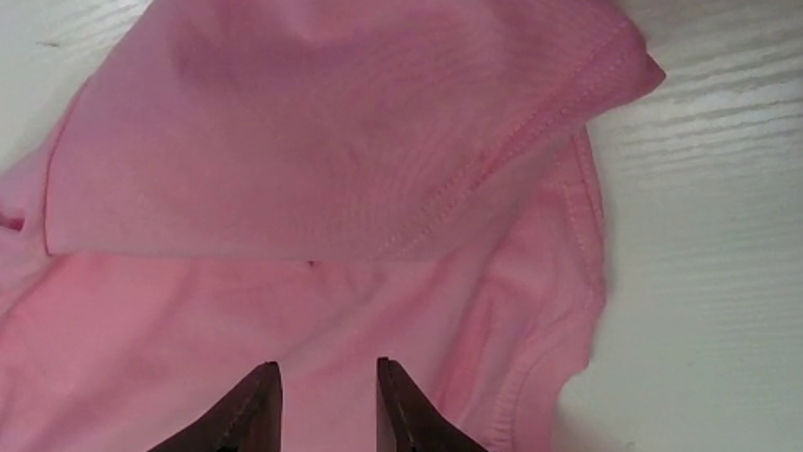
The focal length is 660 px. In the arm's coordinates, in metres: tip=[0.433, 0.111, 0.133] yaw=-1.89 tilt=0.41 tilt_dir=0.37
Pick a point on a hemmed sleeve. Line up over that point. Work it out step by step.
Hemmed sleeve: pixel (315, 99)
Spot straight below the gripper: (388, 246)
Offset right in the picture ≈ -0.022 m
Offset up in the picture ≈ 0.042 m
Picture right, in the arm's axes = (cos(yaw), sin(yaw)) = (cos(-1.89), sin(-1.89)) = (-0.314, -0.949)
Picture up, in the arm's axes = (-sin(yaw), cos(yaw)) = (0.949, -0.314)
Move = offset right × picture right + offset up × picture up = -0.022 × (-0.314, -0.949) + 0.042 × (0.949, -0.314) = (0.047, 0.008) m
Target = tip + move = (0.433, 0.111) + (0.047, 0.008) = (0.480, 0.119) m
Distance to move = √(0.047² + 0.008²) = 0.048 m
Lined up before moving (within 0.02 m)? 0.048 ≥ 0.02, so no
